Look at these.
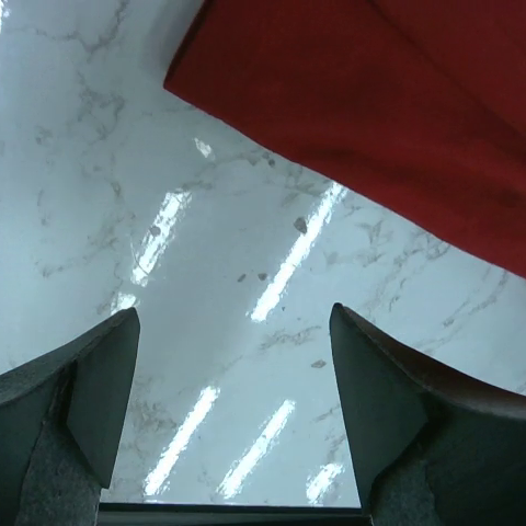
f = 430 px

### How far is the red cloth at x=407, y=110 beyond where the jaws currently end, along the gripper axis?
Approximately 108 millimetres.

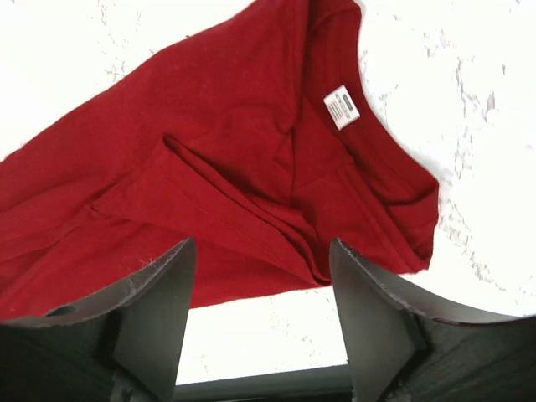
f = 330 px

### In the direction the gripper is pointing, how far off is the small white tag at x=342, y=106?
Approximately 130 millimetres.

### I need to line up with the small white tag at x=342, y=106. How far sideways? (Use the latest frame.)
Right by 59 millimetres.

